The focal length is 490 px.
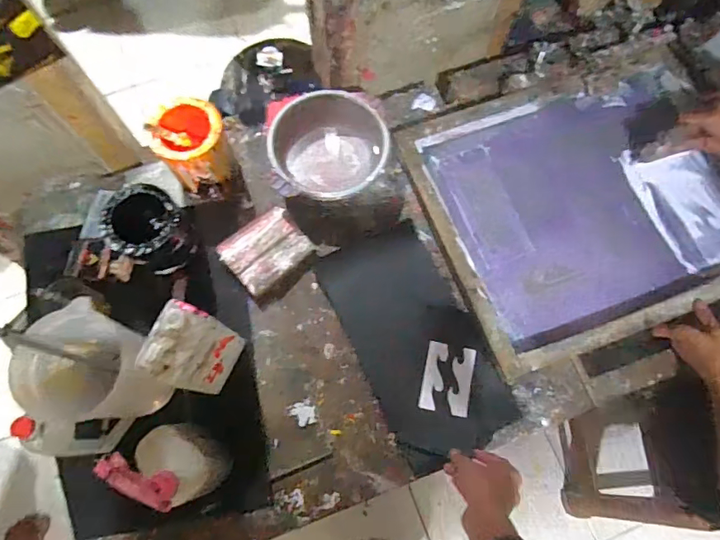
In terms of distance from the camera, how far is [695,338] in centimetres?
74.0

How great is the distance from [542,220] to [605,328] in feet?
0.68

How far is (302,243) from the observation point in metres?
0.84

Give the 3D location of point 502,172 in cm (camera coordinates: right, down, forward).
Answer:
(26.1, -17.8, 90.2)

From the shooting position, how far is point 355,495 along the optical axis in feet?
2.41

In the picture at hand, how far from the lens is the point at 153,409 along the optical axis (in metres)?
0.74

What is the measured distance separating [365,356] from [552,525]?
0.89m

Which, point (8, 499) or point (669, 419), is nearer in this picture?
point (669, 419)

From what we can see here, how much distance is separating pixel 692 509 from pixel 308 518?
67.0 centimetres

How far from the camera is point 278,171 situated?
0.80 m

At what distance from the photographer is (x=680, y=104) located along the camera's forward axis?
3.109 feet

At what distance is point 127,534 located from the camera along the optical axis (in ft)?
2.40

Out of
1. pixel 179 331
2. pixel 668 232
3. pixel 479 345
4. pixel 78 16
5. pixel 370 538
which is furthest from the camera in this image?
pixel 78 16

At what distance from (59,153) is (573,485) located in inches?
54.69

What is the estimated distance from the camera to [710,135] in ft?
2.59

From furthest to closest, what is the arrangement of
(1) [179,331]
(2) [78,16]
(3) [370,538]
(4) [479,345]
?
(2) [78,16], (3) [370,538], (4) [479,345], (1) [179,331]

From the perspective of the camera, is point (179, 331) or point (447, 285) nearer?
point (179, 331)

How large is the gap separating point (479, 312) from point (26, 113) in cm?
78.2

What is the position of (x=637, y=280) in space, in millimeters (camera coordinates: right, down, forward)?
(464, 17, 825)

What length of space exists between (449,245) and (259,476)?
46.7 centimetres

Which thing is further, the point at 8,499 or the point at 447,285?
the point at 8,499

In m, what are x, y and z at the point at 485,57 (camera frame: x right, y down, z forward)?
(0.276, -0.469, 1.086)

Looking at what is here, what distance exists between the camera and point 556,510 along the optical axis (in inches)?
51.36
